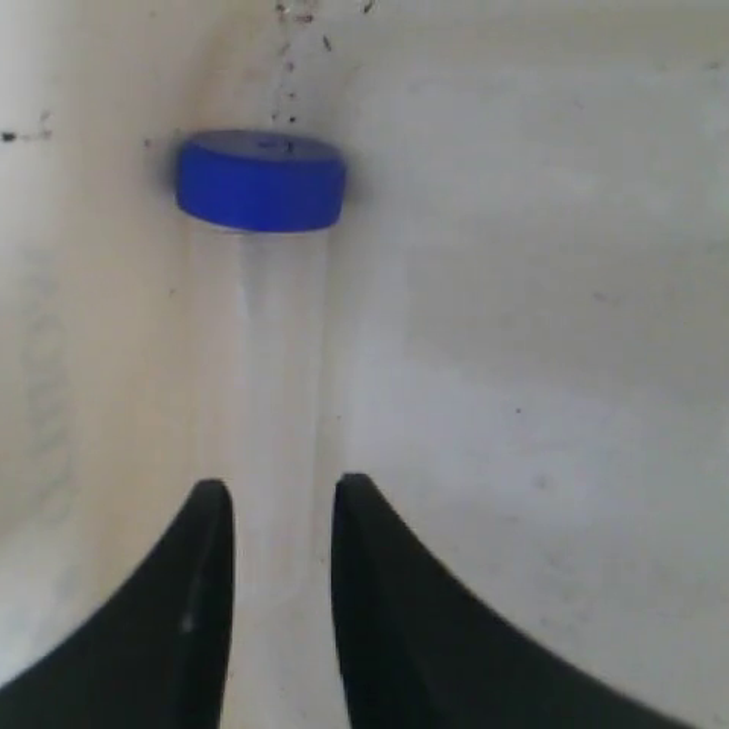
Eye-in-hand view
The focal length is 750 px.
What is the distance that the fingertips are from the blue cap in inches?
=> 2.5
